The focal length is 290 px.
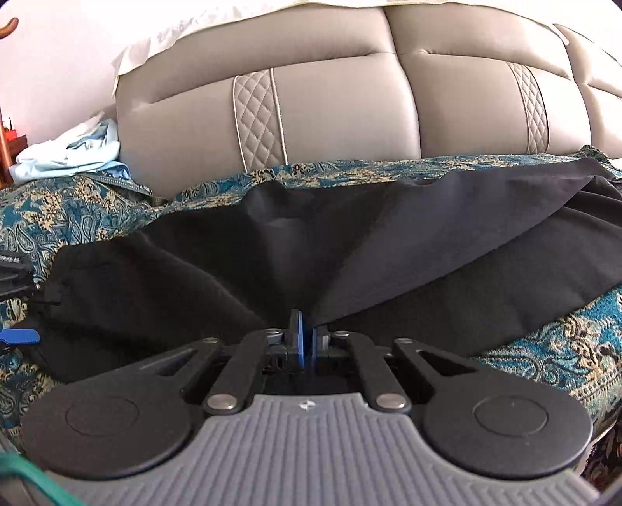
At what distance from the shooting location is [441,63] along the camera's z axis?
49.8 cm

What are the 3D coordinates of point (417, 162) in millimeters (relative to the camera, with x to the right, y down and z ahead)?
(180, -146, 445)

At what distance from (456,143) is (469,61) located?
0.721 feet

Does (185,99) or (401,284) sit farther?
(185,99)

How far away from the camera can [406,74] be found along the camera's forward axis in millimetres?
524

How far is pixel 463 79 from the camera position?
0.49 m

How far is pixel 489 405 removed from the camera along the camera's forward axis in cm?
4.9

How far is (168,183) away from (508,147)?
2.493ft

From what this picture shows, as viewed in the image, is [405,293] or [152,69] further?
[152,69]

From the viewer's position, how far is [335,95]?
0.51m

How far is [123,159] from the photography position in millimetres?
542

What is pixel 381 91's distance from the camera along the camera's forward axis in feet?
1.67

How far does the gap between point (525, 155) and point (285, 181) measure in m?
0.47

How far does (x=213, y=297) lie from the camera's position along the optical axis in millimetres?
177

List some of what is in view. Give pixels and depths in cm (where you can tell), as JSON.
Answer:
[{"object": "padded beige leather headboard", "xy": [349, 101], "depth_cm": 50.9}, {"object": "wooden stand", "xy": [4, 149]}]

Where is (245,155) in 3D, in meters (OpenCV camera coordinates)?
(-0.121, -0.183, 0.527)

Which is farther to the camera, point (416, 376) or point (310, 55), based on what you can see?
point (310, 55)

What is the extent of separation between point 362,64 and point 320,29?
123mm
